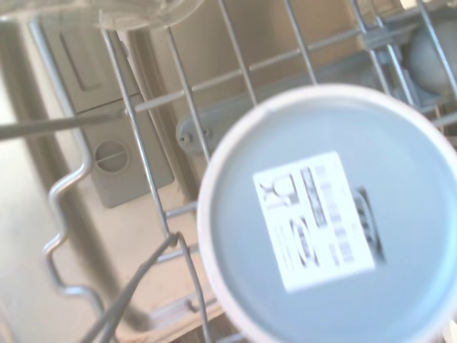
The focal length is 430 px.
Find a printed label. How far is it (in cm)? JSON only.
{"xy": [319, 244], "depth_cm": 12.2}
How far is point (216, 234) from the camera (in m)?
0.123
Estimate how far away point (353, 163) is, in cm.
12.5
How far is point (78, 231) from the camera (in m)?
0.444
